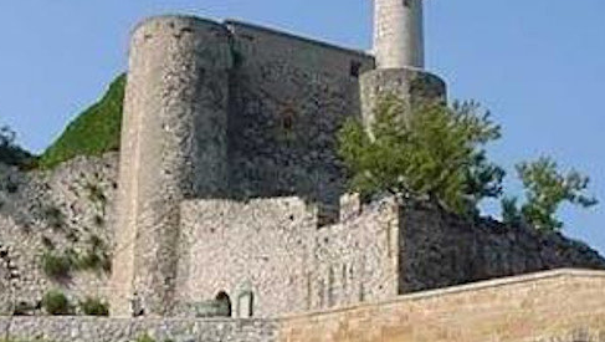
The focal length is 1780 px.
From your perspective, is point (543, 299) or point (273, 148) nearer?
point (543, 299)

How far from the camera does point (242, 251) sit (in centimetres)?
4342

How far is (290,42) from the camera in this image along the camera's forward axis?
5114 cm

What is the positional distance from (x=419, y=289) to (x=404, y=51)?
18230 millimetres

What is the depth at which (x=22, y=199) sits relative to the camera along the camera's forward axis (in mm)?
51474

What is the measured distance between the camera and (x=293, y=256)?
41.2m

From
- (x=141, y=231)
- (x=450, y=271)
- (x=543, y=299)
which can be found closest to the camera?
(x=543, y=299)

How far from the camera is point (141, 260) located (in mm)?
46214

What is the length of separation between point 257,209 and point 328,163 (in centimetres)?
745

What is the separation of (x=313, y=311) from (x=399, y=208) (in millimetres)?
3879

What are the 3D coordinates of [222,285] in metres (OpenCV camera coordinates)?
(-1.96, 2.81, 43.81)

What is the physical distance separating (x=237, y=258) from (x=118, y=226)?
602 cm

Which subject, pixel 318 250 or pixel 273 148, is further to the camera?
pixel 273 148

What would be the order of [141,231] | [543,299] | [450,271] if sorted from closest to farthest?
[543,299] → [450,271] → [141,231]

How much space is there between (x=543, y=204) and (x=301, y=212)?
645 cm

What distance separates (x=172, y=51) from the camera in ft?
158

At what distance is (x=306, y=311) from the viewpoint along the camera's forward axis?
1497 inches

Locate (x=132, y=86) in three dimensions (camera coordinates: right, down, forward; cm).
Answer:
(-465, -231, 4883)

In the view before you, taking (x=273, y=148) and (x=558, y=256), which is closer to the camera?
(x=558, y=256)

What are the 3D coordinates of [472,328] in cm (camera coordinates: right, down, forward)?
(308, 286, 3216)

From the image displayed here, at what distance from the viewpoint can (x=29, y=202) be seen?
169 ft

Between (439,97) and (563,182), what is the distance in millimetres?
6102

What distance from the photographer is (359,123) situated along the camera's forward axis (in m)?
48.2
